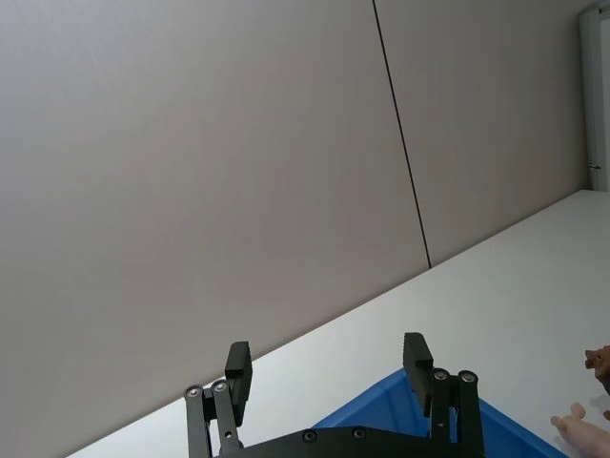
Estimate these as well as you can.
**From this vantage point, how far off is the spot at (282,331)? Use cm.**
57.0 cm.

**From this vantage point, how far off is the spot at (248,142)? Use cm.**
51.0 cm.

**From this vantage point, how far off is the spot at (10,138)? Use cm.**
40.6 cm.

